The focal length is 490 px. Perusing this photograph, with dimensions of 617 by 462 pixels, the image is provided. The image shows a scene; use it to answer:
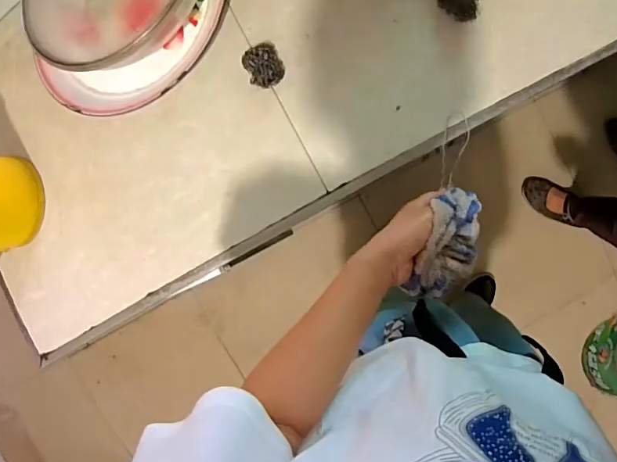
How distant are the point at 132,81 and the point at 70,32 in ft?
0.508

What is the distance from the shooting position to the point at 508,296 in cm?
135.6

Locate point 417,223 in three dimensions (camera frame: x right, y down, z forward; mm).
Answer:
(109, -8, 477)

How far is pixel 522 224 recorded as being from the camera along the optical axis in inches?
52.17

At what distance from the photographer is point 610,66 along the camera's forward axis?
1.229 m

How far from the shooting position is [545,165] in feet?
4.261

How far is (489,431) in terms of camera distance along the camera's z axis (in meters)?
0.288

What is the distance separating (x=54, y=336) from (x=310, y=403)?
549 mm

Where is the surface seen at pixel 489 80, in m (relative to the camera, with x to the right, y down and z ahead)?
(0.241, -0.203, 0.596)

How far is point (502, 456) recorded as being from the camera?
26.2 cm

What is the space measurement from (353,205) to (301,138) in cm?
79.1

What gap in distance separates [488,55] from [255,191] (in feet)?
1.210

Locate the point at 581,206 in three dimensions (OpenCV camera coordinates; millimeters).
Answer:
(745, -64, 1172)

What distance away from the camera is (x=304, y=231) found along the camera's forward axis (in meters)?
1.457

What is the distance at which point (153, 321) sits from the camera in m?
1.554

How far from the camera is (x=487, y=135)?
4.404 feet
